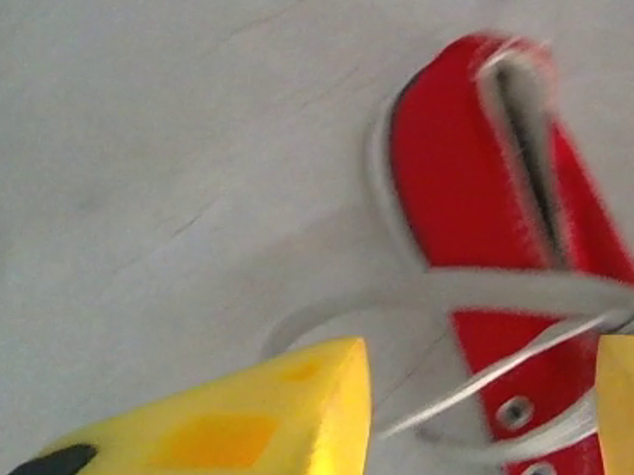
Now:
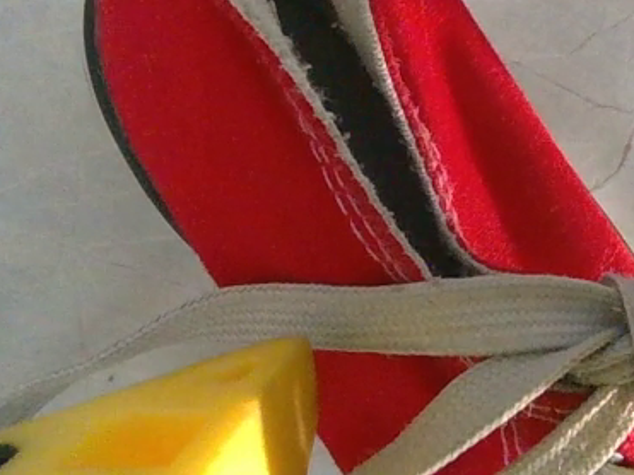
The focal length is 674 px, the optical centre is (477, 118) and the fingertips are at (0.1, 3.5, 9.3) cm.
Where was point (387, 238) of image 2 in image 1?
[533, 246]
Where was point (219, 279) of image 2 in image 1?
[432, 262]
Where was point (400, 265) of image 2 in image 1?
[538, 256]
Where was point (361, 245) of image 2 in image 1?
[520, 242]
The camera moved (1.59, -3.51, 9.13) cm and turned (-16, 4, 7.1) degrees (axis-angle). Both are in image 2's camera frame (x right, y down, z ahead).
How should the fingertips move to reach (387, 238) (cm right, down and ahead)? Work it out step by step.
In image 1: (533, 246)
Lens distortion: small
Without the rotation = (533, 246) rotated by (16, -4, -7.1) degrees = (489, 52)
Parallax in y = 52 - 238 = -186 px
Pixels from centre = 52 - 118 = -66 px
Depth = (focal length * move down - pixels from centre * move ahead) / parallax = (674 * (-3.51) - (-66) * 9.13) / (-186) = (-2365.74 - (-602.58)) / (-186) = -1763.16 / (-186) = 9.5 cm
Right of the camera = (x - centre x) * depth / focal length = (387 - 477) * 9.5 / 674 = -1.3 cm
Down from the camera = (y - centre y) * depth / focal length = (238 - 118) * 9.5 / 674 = 1.7 cm
Offset = (right, down, depth) - fingertips = (-1.3, 1.7, 9.5) - (0.1, 3.5, 9.3) = (-1.4, -1.8, 0.2) cm
Would the fingertips close on that exact spot? maybe
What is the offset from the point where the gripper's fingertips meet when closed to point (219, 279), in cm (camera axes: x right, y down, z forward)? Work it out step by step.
In image 1: (432, 262)
Lens distortion: small
Without the rotation = (432, 262) rotated by (16, -4, -7.1) degrees = (392, 80)
Parallax in y = 80 - 279 = -199 px
Pixels from centre = 80 - 118 = -38 px
Depth = (focal length * move down - pixels from centre * move ahead) / parallax = (674 * (-3.51) - (-38) * 9.13) / (-199) = (-2365.74 - (-346.94)) / (-199) = -2018.8 / (-199) = 10.1 cm
Right of the camera = (x - centre x) * depth / focal length = (219 - 477) * 10.1 / 674 = -3.9 cm
Down from the camera = (y - centre y) * depth / focal length = (279 - 118) * 10.1 / 674 = 2.4 cm
Offset = (right, down, depth) - fingertips = (-3.9, 2.4, 10.1) - (0.1, 3.5, 9.3) = (-4.0, -1.1, 0.8) cm
Would the fingertips close on that exact spot? maybe
